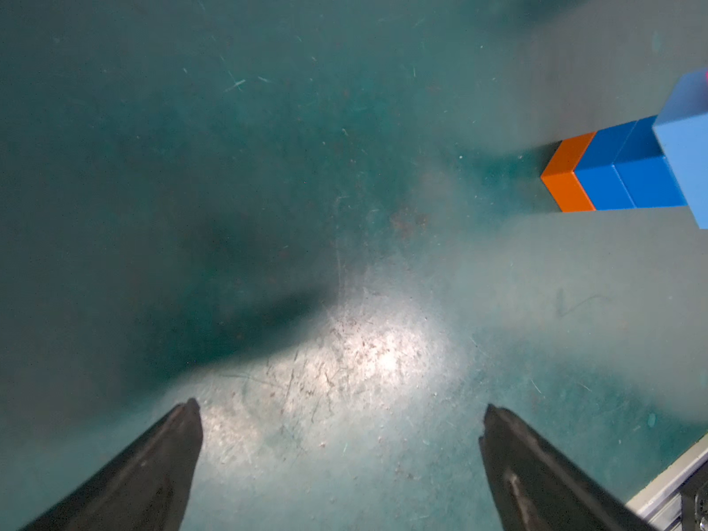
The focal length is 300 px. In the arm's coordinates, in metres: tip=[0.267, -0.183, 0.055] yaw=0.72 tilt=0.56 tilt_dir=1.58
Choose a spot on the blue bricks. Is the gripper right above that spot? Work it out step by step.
Blue bricks: pixel (625, 171)
Where the gripper would land: (307, 371)
Gap right in the image ~ 0.147 m
Gap up in the image ~ 0.087 m
Image right, in the arm's axes = (cos(yaw), sin(yaw)) = (cos(0.72), sin(0.72)) = (0.752, 0.659)
Image up, in the arm's axes = (-sin(yaw), cos(yaw)) = (-0.659, 0.752)
Move = gap right * image right + gap up * image up = 0.147 * (0.752, 0.659) + 0.087 * (-0.659, 0.752) = (0.053, 0.162) m
New position = tip + move = (0.267, -0.183) + (0.053, 0.162) = (0.320, -0.021) m
Distance to move = sqrt(0.053**2 + 0.162**2) = 0.170 m
Lined up (within 0.02 m)? 0.170 >= 0.02, so no
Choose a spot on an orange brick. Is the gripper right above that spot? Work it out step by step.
Orange brick: pixel (565, 177)
Where the gripper would land: (307, 371)
Gap right in the image ~ 0.147 m
Gap up in the image ~ 0.088 m
Image right, in the arm's axes = (cos(yaw), sin(yaw)) = (cos(0.72), sin(0.72)) = (0.752, 0.659)
Image up, in the arm's axes = (-sin(yaw), cos(yaw)) = (-0.659, 0.752)
Move = gap right * image right + gap up * image up = 0.147 * (0.752, 0.659) + 0.088 * (-0.659, 0.752) = (0.053, 0.163) m
New position = tip + move = (0.267, -0.183) + (0.053, 0.163) = (0.320, -0.020) m
Distance to move = sqrt(0.053**2 + 0.163**2) = 0.171 m
Lined up (within 0.02 m)? 0.171 >= 0.02, so no
